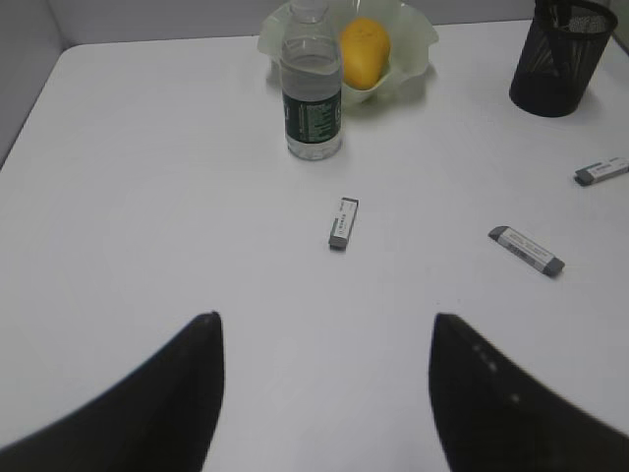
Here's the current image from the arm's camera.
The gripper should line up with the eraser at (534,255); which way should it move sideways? Right
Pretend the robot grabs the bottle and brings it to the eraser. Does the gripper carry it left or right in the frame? Right
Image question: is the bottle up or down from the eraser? Up
